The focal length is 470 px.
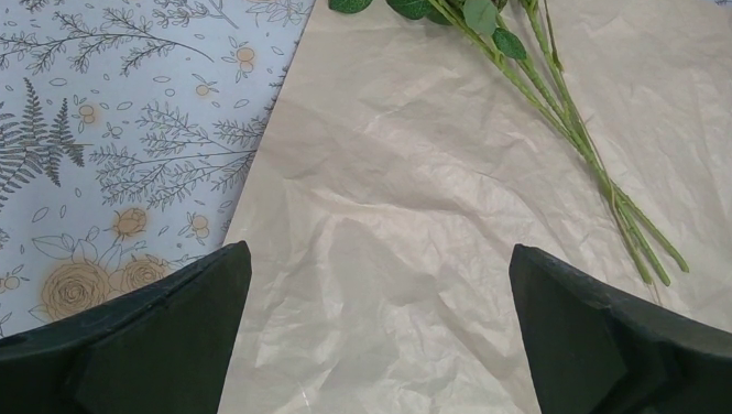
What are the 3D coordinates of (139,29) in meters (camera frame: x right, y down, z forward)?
(-0.165, -0.130, 0.347)

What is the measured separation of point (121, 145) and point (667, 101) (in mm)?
466

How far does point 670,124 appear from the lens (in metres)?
0.42

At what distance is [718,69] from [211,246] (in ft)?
1.60

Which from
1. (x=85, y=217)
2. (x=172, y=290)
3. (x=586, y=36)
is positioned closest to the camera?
(x=172, y=290)

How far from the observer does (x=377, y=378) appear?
32.7cm

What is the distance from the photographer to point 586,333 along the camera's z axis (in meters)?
0.09

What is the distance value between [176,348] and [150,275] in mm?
250

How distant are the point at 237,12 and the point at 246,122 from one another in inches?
3.45

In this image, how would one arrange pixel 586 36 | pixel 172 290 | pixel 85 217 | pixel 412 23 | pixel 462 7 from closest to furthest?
1. pixel 172 290
2. pixel 85 217
3. pixel 462 7
4. pixel 412 23
5. pixel 586 36

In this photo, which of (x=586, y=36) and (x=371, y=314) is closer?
(x=371, y=314)

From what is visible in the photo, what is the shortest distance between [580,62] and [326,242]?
0.924ft

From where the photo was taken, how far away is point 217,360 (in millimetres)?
125

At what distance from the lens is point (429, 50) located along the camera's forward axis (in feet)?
1.27

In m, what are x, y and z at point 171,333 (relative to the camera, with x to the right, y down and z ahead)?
(-0.040, 0.026, 0.098)

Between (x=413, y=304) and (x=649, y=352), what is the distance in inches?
11.01

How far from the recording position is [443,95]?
15.17 inches

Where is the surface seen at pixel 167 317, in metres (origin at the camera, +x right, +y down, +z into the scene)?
(-0.040, 0.022, 0.096)

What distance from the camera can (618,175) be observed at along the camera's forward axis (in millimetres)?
407

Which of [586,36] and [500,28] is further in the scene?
[586,36]

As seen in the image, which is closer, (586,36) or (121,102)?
(121,102)

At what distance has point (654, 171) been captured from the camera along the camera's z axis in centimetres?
41.4

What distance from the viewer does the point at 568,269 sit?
0.12 metres
